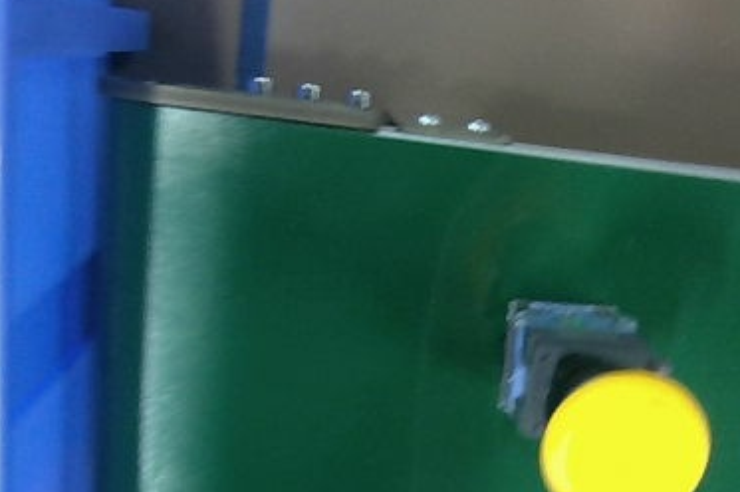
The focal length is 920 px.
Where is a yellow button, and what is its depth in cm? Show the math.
Position in the image: (627, 439)
Edge pixels: (540, 450), (709, 450)
Span in the image = 709 − 540 = 169 px
Physical span ≈ 3.9 cm
Depth = focal length × physical span / span in the image = 920 × 3.9 / 169 = 21.2 cm
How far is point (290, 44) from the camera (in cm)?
32.5
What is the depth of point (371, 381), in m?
0.280
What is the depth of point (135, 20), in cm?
30.5
